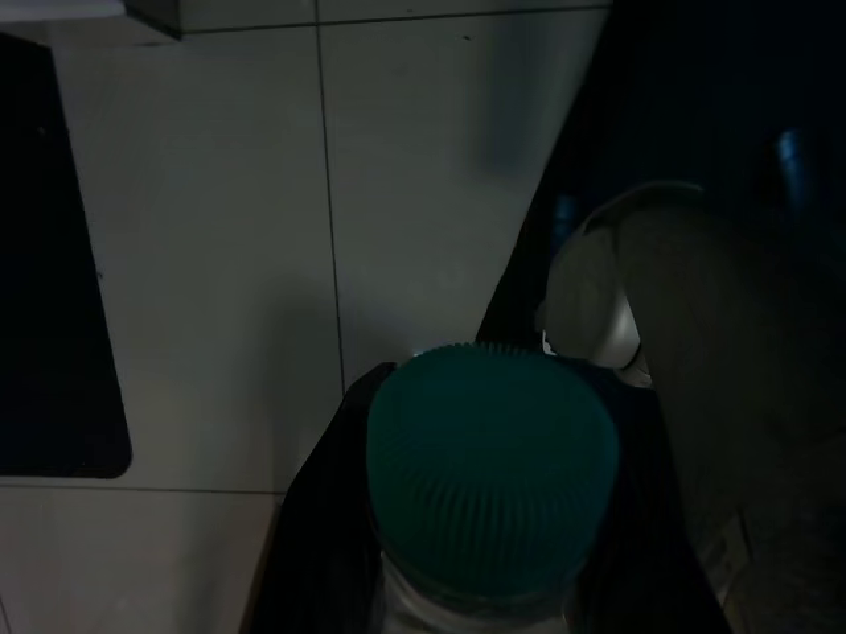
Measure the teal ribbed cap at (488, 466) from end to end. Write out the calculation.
Physical span ≈ 3.1 cm
Edges: (471, 594), (505, 351)
Span in pixels = √((505 − 471)² + (594 − 351)²) = 245 px
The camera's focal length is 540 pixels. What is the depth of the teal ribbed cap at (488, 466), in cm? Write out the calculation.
Depth = focal length × physical span / span in pixels = 540 × 3.1 / 245 = 6.8 cm
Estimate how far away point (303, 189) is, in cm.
62.5
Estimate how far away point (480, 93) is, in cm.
57.7
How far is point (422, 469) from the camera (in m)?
0.062
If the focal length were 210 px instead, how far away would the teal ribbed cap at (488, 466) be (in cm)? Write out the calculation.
Depth = focal length × physical span / span in pixels = 210 × 3.1 / 245 = 2.7 cm
